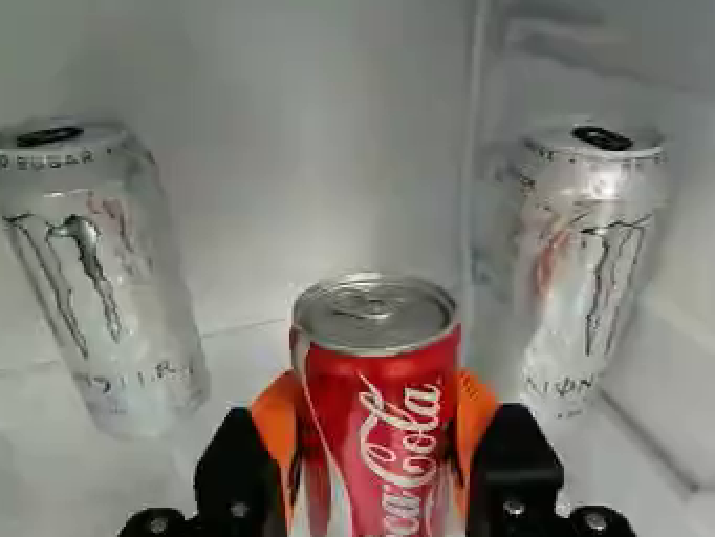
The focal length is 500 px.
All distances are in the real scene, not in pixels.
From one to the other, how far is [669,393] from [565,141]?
0.455 feet

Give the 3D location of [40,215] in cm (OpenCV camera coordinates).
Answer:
(-12.3, -2.0, 19.9)

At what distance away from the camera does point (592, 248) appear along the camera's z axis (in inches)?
7.63

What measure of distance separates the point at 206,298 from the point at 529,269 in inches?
9.09

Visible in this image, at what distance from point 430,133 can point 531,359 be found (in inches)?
7.16

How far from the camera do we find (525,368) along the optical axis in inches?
9.17

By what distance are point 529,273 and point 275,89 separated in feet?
0.621

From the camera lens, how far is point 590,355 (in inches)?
8.74

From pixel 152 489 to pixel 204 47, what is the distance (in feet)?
1.072

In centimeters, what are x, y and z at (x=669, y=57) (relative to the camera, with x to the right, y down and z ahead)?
(13.2, -8.9, 21.2)

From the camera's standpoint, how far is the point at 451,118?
347mm

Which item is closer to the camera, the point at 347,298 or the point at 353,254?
the point at 347,298

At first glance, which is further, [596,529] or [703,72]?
[703,72]

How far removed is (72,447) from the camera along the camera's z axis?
0.380 metres

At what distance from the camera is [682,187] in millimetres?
214

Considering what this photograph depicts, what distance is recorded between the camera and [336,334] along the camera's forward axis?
15.4 centimetres

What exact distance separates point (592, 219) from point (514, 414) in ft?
0.280

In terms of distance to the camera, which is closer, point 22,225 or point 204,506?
point 204,506

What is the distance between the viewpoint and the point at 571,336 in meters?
0.215

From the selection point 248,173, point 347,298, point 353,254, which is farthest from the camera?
point 353,254

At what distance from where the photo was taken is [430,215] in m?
0.377

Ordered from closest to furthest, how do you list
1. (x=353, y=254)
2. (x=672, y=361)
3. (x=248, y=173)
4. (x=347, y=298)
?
(x=347, y=298) < (x=672, y=361) < (x=248, y=173) < (x=353, y=254)

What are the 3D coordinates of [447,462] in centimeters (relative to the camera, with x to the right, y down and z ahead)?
(3.1, 6.7, 16.5)
